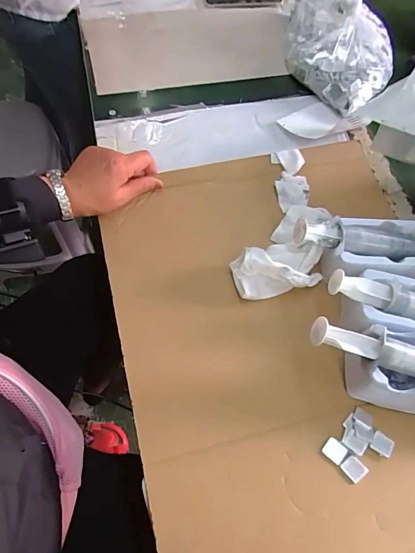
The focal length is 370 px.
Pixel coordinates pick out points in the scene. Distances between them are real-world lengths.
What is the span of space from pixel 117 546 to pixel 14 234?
16.47 inches

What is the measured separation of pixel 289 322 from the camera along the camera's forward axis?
18.30 inches

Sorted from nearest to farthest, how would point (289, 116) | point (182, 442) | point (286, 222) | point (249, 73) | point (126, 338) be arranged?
point (182, 442) < point (126, 338) < point (286, 222) < point (289, 116) < point (249, 73)

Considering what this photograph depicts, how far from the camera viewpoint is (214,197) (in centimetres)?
54.1

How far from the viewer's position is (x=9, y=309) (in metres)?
0.80

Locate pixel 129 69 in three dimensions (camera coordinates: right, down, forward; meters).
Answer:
(-0.145, -0.384, 0.705)

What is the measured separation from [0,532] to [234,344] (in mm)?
287

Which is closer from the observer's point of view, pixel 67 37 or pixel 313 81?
pixel 313 81

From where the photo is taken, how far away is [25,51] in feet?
2.51

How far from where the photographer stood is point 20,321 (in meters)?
0.82

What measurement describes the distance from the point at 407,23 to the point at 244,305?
0.84m

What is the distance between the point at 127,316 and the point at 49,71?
63.2 cm

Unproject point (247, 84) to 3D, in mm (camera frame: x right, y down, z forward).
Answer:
(70, -338, 674)

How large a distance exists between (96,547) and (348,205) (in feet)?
1.92

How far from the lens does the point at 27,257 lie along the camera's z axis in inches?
18.23

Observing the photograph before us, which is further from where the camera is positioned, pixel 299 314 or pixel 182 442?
pixel 299 314

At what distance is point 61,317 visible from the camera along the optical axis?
82.4cm

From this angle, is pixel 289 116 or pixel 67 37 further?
pixel 67 37

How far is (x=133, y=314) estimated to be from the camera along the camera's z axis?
439 mm

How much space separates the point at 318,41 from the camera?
66.4 centimetres

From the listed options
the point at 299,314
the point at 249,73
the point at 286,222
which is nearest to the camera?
the point at 299,314

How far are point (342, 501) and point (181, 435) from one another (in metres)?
0.17

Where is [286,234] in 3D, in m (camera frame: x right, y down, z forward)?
(0.107, -0.057, 0.509)
